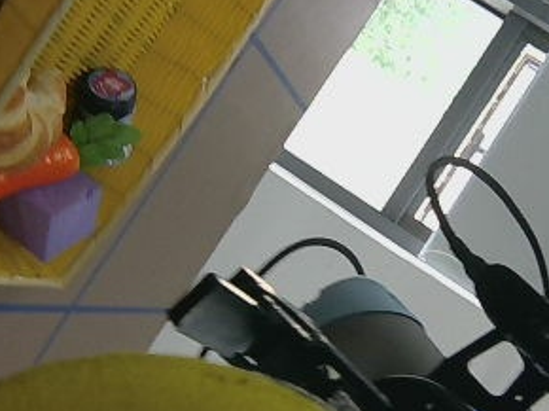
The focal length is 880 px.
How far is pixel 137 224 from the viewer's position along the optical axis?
1.121 metres

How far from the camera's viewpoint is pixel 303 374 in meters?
0.329

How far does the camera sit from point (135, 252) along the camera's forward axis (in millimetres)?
1179

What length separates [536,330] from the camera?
36.9cm

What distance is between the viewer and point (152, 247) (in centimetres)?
121.4

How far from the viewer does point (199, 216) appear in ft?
4.316

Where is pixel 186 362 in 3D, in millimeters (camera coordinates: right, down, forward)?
(-12, 21, 121)

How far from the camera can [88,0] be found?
738 mm

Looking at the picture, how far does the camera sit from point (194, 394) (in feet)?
0.388

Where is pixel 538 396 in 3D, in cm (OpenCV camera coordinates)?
(11.6, 8.4, 37.8)

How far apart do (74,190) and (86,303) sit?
377 mm

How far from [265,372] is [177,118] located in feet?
1.884

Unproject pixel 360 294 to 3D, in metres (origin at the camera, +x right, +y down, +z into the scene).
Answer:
(0.052, 0.054, 0.530)

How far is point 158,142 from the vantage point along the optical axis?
873mm
